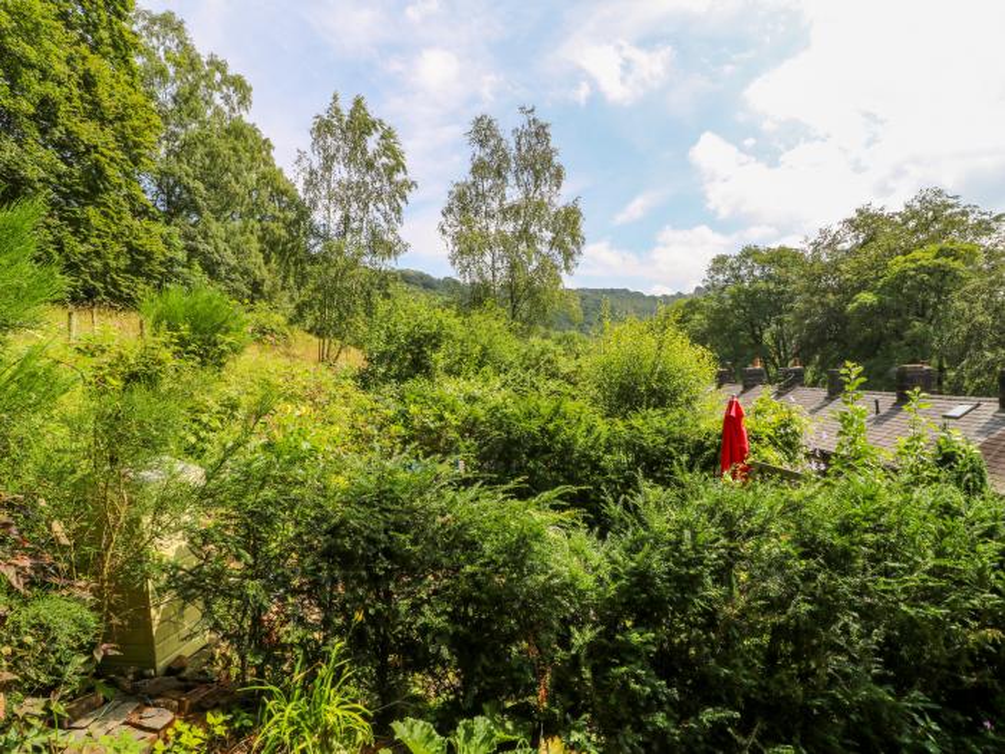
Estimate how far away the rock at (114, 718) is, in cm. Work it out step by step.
Endpoints: (89, 732), (139, 702)
Physical span ≈ 26.9 cm
Span in the image = √((139 - 89)² + (732 - 702)²) = 58 px
Focal length ≈ 490 px
Depth = focal length · physical span / span in the image = 490 · 26.9 / 58 = 227.3 cm
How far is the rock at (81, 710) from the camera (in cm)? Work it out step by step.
Endpoints: (64, 724), (104, 697)
Physical span ≈ 22.7 cm
Span in the image = √((104 - 64)² + (724 - 697)²) = 48 px
Depth = focal length · physical span / span in the image = 490 · 22.7 / 48 = 231.7 cm
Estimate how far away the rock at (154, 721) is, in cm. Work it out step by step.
Endpoints: (130, 715), (172, 722)
Physical span ≈ 19.7 cm
Span in the image = √((172 - 130)² + (722 - 715)²) = 43 px
Depth = focal length · physical span / span in the image = 490 · 19.7 / 43 = 224.5 cm
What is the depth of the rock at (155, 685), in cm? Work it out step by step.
Endpoints: (135, 692), (184, 681)
Physical span ≈ 25.9 cm
Span in the image = √((184 - 135)² + (692 - 681)²) = 50 px
Depth = focal length · physical span / span in the image = 490 · 25.9 / 50 = 253.8 cm
